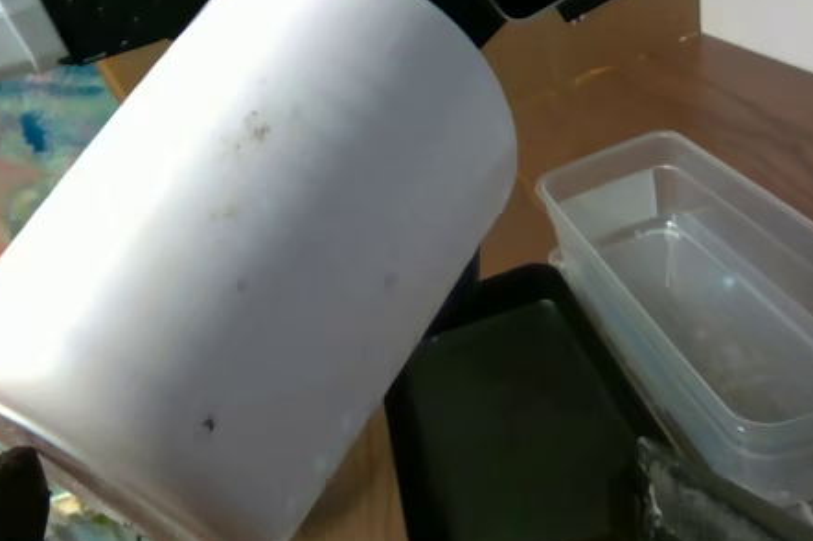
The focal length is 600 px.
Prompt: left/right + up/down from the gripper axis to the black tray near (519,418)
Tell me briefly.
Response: Go 16.2 cm to the right and 23.8 cm down.

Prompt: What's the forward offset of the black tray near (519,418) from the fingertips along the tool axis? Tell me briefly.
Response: Approximately 32.7 cm.

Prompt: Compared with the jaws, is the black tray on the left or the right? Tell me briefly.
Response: Looks like right.

